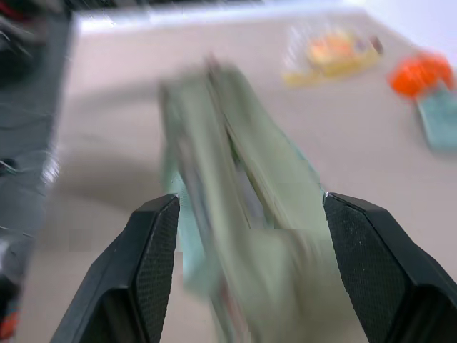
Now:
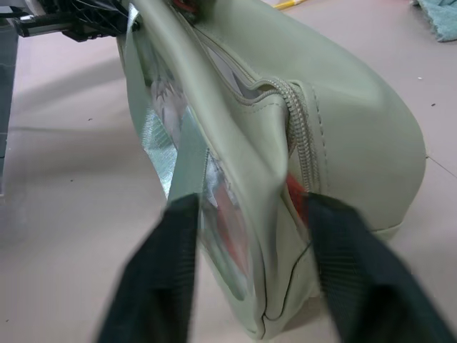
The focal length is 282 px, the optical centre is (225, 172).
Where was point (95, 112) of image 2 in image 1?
[132, 140]
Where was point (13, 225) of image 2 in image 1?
[51, 230]
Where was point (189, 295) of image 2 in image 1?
on the gripper
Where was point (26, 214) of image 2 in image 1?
[62, 223]
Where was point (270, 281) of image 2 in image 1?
out of view
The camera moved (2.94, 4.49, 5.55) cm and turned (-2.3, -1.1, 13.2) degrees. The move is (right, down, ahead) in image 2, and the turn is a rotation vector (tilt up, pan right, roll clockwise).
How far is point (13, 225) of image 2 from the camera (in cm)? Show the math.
Same point in image 1: (51, 230)
Lens distortion: small
With the camera's turn undone = (51, 230) rotated by (2.3, 1.1, -13.2) degrees = (76, 254)
Parallax in x = 76 − 13 = 63 px
Pixels from centre = 76 − 225 = -149 px
Depth = (focal length × move right − pixels from centre × move ahead) ÷ parallax = (282 × 2.94 − (-149) × 5.55) ÷ 63 = (829.08 − (-826.95)) ÷ 63 = 1656.03 ÷ 63 = 26.3 cm
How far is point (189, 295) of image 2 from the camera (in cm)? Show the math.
Same point in image 1: it moves with the camera, so can't triangulate
Depth by eye ≈ 7.0 cm
